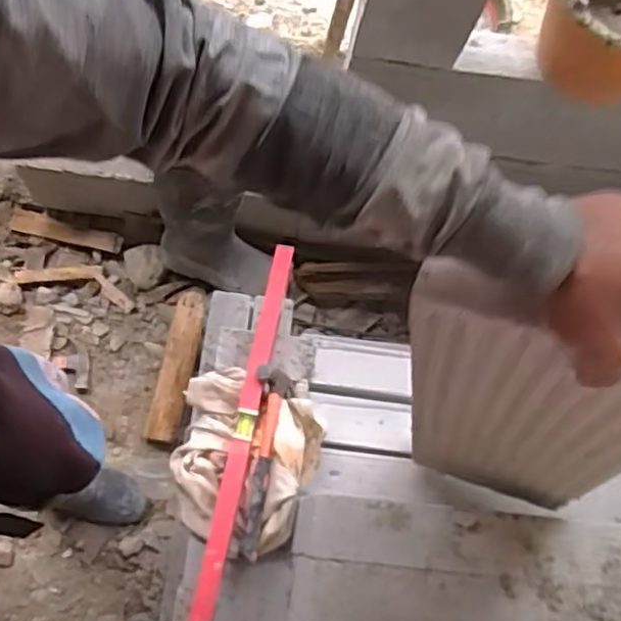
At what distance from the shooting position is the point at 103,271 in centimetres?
146.5

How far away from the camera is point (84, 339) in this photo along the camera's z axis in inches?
55.41

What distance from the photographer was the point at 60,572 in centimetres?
126.4

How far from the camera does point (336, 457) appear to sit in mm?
1001

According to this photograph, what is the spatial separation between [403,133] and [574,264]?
0.115 m

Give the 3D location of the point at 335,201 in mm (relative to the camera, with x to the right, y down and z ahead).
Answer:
(12, -62, 385)

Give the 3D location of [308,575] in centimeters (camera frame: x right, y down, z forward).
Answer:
(-0.6, 30.7, 75.7)

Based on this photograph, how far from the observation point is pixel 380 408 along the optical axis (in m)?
1.044

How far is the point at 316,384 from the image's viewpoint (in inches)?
40.76

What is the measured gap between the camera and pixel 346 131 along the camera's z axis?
1.170ft

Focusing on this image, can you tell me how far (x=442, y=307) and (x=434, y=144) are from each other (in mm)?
117

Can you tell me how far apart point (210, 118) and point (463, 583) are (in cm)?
64.2

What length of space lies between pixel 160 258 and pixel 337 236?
0.403 m

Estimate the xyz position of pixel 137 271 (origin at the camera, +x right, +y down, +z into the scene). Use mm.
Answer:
(-403, -87, 1477)

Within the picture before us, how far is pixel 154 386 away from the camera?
1.397m

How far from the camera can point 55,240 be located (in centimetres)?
147.2

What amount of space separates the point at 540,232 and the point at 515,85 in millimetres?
723
